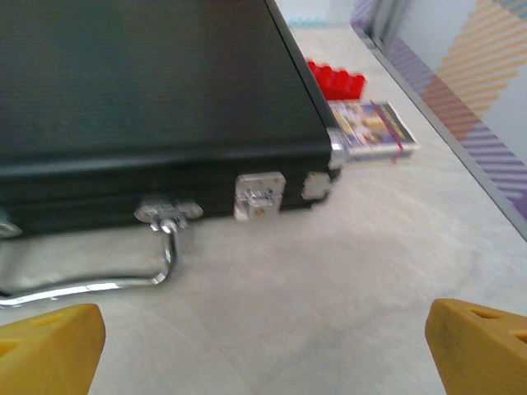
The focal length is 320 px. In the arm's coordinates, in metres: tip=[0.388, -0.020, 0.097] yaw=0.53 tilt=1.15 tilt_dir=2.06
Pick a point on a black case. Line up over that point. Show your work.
Black case: at (148, 99)
Going straight down, the gripper lands at: (245, 380)
Error right in the image ~ -0.064 m
Error up in the image ~ 0.129 m
Image right, in the arm's axes = (cos(yaw), sin(yaw)) = (cos(0.53), sin(0.53)) = (0.863, 0.506)
Image up, in the arm's axes = (-sin(yaw), cos(yaw)) = (-0.506, 0.863)
Move = error right * image right + error up * image up = -0.064 * (0.863, 0.506) + 0.129 * (-0.506, 0.863) = (-0.121, 0.079) m
Goal = tip + move = (0.388, -0.020) + (-0.121, 0.079) = (0.267, 0.059) m
Distance to move = sqrt((-0.121)**2 + 0.079**2) = 0.145 m
Already lined up (within 0.02 m)? 0.145 >= 0.02, so no
